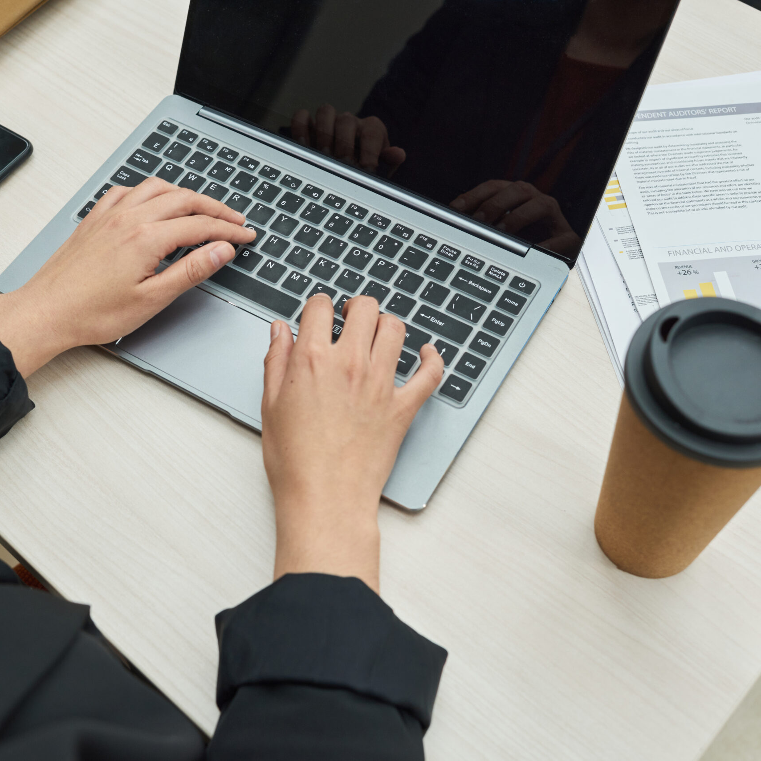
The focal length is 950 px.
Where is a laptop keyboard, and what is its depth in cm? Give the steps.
Pixel: (340, 256)
Opposite edges: (132, 154), (504, 339)
Apparent size = sqrt((504 - 132)^2 + (339 - 154)^2) = 415 px
Physical size: about 26.2 cm
Depth = focal length * physical size / apparent size = 950 * 26.2 / 415 = 60.0 cm
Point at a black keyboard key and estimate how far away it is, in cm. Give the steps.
Pixel: (256, 290)
Opposite edges: (215, 272), (296, 310)
Apparent size = sqrt((296 - 215)^2 + (310 - 272)^2) = 89 px
Physical size: about 5.6 cm
Depth = focal length * physical size / apparent size = 950 * 5.6 / 89 = 59.8 cm
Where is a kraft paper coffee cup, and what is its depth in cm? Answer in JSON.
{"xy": [699, 429], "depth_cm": 38.9}
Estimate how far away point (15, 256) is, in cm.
64.4
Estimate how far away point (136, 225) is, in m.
0.601
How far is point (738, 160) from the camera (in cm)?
62.5
